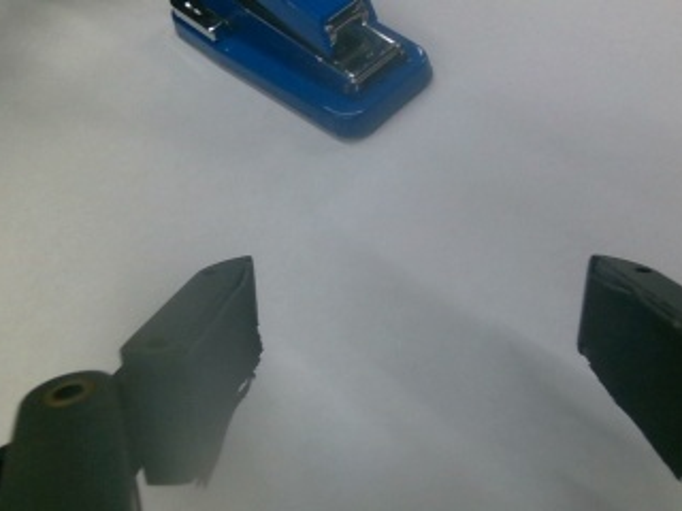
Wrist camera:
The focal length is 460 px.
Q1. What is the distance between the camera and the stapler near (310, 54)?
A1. 0.175 m

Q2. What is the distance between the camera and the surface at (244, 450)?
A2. 0.131 m

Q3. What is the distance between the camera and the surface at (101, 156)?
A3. 0.201 m

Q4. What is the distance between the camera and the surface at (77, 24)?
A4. 0.256 m

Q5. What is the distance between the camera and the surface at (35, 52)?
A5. 0.251 m

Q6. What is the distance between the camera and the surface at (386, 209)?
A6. 0.157 m

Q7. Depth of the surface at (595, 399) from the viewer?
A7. 0.115 m

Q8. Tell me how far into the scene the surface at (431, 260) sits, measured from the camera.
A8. 0.145 m

